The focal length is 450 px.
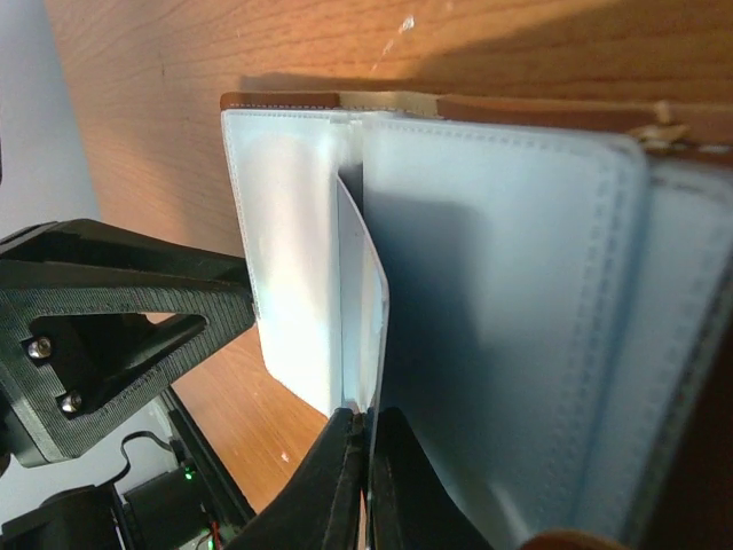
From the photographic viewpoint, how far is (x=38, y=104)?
0.496m

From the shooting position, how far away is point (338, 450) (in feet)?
0.235

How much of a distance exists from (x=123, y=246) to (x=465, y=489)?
0.147 metres

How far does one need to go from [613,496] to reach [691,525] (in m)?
0.010

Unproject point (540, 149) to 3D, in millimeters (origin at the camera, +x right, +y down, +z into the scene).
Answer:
(24, -17, 61)

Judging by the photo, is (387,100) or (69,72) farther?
(69,72)

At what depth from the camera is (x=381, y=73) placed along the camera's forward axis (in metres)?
0.093

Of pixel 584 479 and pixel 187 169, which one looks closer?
pixel 584 479

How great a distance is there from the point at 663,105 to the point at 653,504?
5.4 cm

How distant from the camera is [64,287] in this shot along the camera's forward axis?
0.130 meters

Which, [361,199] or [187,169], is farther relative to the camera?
[187,169]

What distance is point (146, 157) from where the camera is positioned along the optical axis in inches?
10.75

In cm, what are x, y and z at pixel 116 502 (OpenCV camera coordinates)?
(-21.1, 19.4, 37.5)

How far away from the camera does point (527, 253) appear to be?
0.210 feet

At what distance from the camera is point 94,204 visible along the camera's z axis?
1.826 ft

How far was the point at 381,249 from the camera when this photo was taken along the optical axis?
9.2 centimetres
